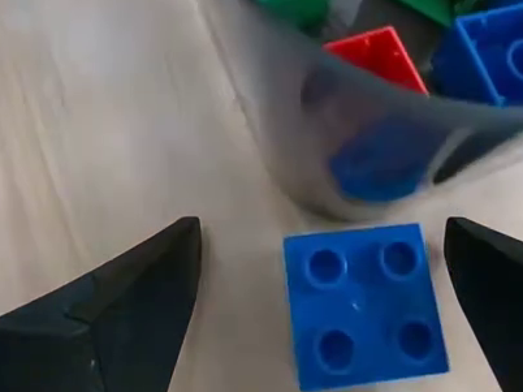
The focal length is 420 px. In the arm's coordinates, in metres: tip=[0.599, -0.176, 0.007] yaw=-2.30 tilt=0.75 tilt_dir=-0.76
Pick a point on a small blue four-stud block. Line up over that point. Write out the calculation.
Small blue four-stud block: pixel (364, 306)
Going straight down, the gripper lands at: (328, 234)
Error right in the image ≈ 0.005 m
Error up in the image ≈ -0.019 m
Image right, in the arm's axes = (cos(yaw), sin(yaw)) = (cos(-2.30), sin(-2.30)) = (-0.666, -0.746)
Image up, in the arm's axes = (-sin(yaw), cos(yaw)) = (0.746, -0.666)
Move = error right × image right + error up × image up = 0.005 × (-0.666, -0.746) + (-0.019) × (0.746, -0.666) = (-0.018, 0.009) m
Goal = tip + move = (0.599, -0.176) + (-0.018, 0.009) = (0.581, -0.167) m
Distance to move = √((-0.018)² + 0.009²) = 0.02012 m
Lined up already (within 0.02 m)? 0.02012 ≥ 0.02, so no
